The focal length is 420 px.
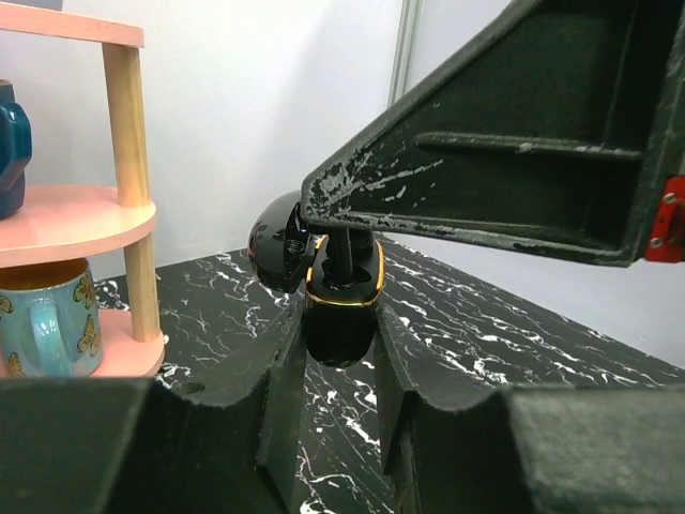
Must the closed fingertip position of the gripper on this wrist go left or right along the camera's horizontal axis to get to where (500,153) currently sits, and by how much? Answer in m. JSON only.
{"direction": "right", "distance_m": 0.040}

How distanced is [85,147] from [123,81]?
26.2 cm

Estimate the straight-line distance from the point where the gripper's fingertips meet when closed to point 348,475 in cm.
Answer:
30.4

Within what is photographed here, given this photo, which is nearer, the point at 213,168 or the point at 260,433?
the point at 260,433

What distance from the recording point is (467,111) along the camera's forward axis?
3.96 inches

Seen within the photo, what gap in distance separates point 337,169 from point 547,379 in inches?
22.04

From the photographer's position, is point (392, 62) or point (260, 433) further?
point (392, 62)

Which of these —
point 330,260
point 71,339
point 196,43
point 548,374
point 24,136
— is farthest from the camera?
point 196,43

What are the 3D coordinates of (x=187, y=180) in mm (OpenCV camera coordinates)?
(-264, -136, 704)

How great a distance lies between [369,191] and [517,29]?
1.96 inches

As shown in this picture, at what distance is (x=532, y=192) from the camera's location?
10.3 cm

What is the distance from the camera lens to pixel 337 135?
0.896 metres

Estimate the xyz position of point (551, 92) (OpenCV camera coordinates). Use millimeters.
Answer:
(48, -39, 95)

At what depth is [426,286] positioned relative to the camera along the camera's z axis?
77.5 centimetres

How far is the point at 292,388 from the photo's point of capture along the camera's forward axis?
0.327ft

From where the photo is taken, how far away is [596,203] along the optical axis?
99 millimetres

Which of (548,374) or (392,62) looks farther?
(392,62)

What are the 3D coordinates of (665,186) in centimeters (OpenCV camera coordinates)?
(6.9, -1.6, 8.8)

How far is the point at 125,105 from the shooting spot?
386 millimetres

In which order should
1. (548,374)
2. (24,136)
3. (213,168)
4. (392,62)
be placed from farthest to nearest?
(392,62)
(213,168)
(548,374)
(24,136)

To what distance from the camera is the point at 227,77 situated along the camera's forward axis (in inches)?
26.94

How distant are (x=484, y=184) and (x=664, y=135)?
0.121ft

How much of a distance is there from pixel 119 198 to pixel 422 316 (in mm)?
462

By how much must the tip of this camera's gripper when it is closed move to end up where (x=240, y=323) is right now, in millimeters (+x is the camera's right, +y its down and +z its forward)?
(-147, 71, 449)

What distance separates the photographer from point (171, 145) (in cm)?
66.4

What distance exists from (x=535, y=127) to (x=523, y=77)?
12mm

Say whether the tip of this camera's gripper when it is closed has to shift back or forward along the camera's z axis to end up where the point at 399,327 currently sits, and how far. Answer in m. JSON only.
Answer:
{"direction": "back", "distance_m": 0.031}
